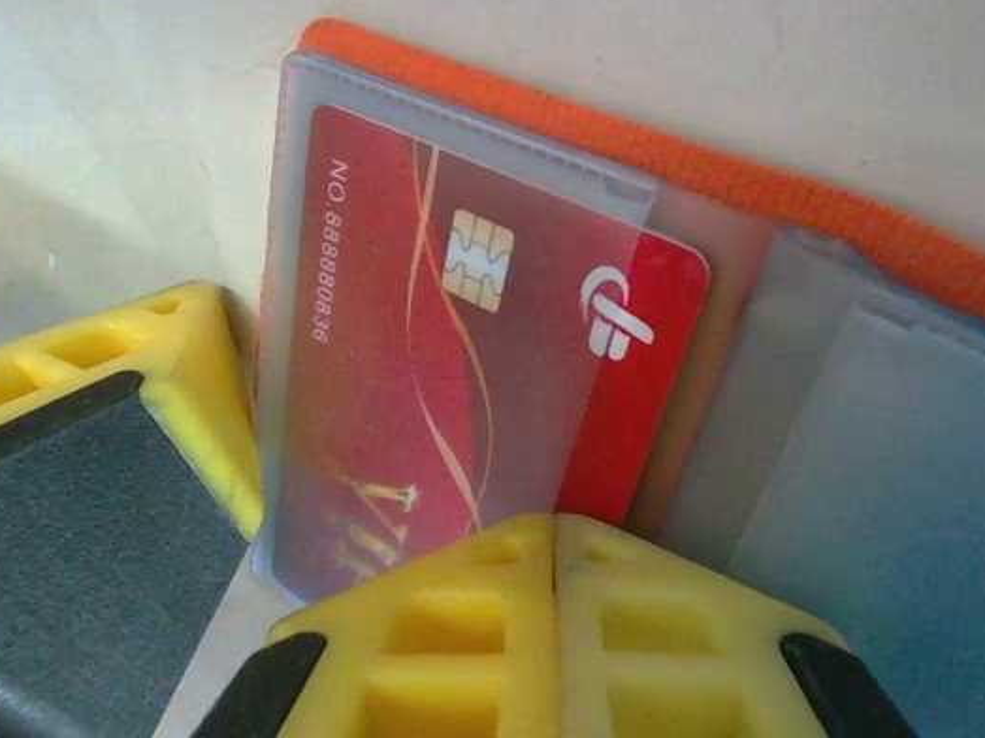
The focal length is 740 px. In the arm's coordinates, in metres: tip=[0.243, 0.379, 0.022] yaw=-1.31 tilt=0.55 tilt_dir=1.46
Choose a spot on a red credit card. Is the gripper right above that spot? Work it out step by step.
Red credit card: pixel (468, 300)
Spot straight below the gripper: (569, 533)
Offset right in the picture ≈ -0.015 m
Offset up in the picture ≈ 0.031 m
Picture right, in the arm's axes = (cos(yaw), sin(yaw)) = (cos(-1.31), sin(-1.31)) = (0.258, -0.966)
Picture up, in the arm's axes = (-sin(yaw), cos(yaw)) = (0.966, 0.258)
Move = offset right · picture right + offset up · picture up = -0.015 · (0.258, -0.966) + 0.031 · (0.966, 0.258) = (0.026, 0.022) m
Target = tip + move = (0.243, 0.379) + (0.026, 0.022) = (0.269, 0.401) m
Distance to move = √(0.026² + 0.022²) = 0.034 m
Lined up (within 0.02 m)? 0.034 ≥ 0.02, so no
